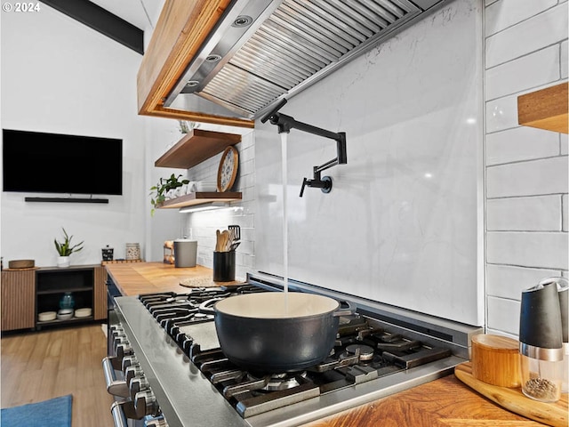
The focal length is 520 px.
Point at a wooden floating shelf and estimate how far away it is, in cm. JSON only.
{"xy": [196, 149], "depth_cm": 301.4}
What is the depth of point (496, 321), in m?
1.212
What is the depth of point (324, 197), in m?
1.816
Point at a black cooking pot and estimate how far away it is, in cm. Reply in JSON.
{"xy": [276, 329], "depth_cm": 102.4}
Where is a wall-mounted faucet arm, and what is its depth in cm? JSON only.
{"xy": [316, 131], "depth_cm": 155.7}
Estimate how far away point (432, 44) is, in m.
1.362
